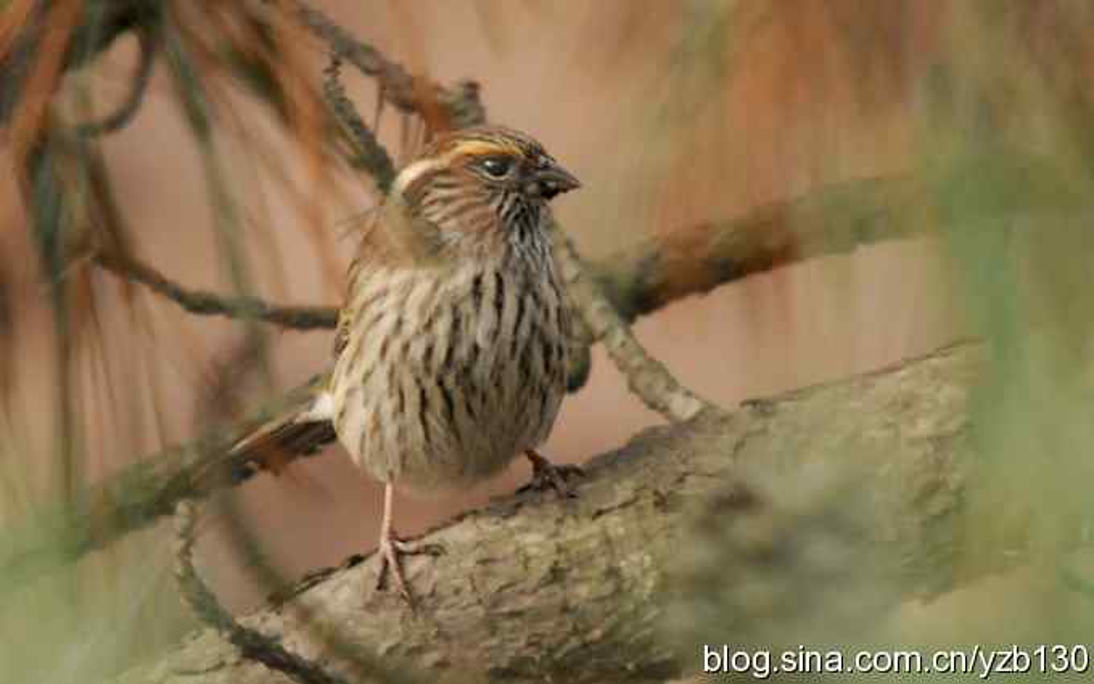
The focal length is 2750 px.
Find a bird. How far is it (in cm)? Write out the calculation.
Location: (446, 329)
Endpoints: (378, 586), (507, 129)
Span in pixels = √((507 - 378)² + (586 - 129)²) = 475 px
Physical span ≈ 9.0 cm
Distance from the camera = focal length × physical span / span in pixels = 2750 × 9.0 / 475 = 52.1 cm
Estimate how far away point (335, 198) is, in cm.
30.8
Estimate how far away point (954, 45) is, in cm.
30.1
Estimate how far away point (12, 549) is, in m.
0.320
